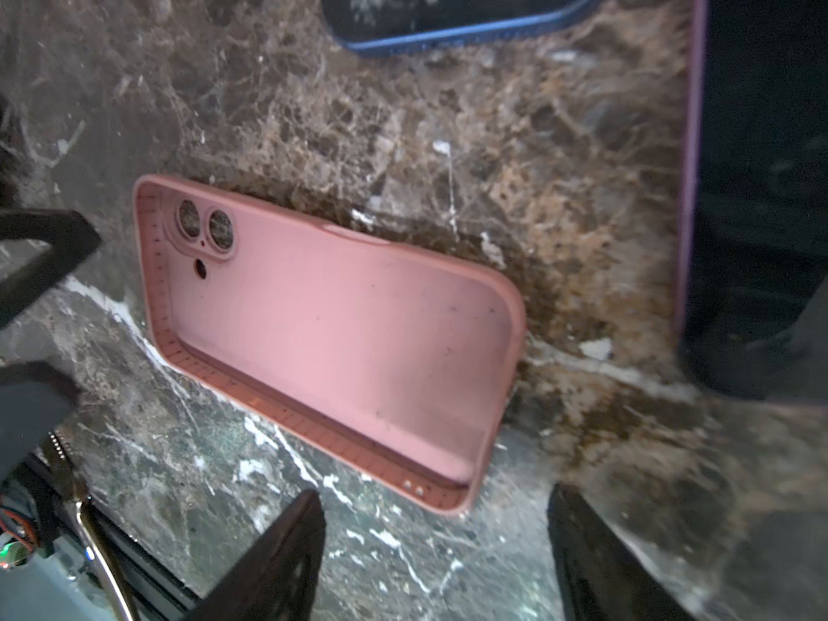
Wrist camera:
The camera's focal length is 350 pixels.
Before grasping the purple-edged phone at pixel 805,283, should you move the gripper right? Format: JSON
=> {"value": true}
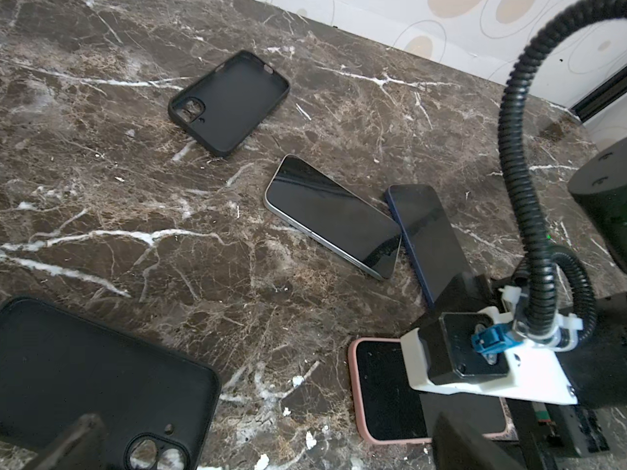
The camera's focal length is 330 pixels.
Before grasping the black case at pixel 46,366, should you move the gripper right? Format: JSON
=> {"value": false}
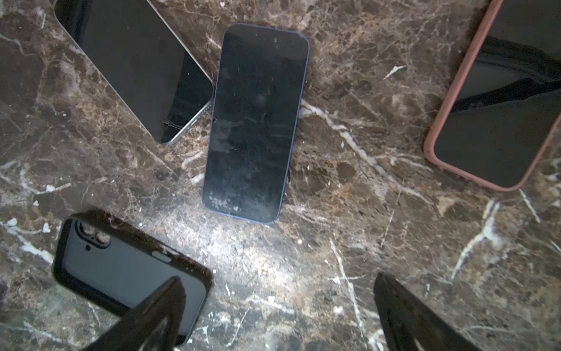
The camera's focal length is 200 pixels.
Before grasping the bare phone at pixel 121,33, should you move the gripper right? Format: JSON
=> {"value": false}
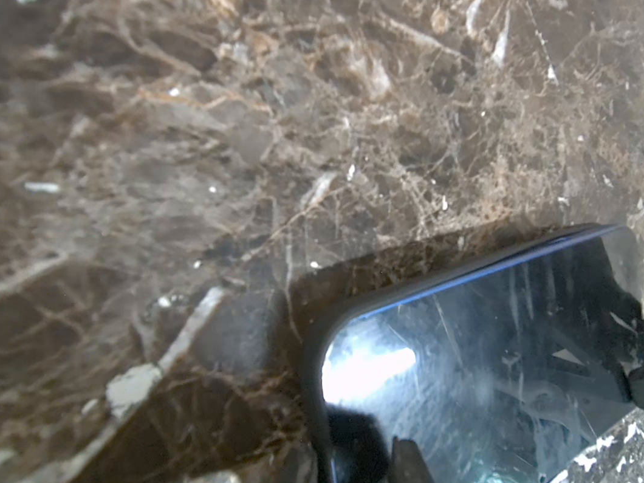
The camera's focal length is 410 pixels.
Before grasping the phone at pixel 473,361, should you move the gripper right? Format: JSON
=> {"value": true}
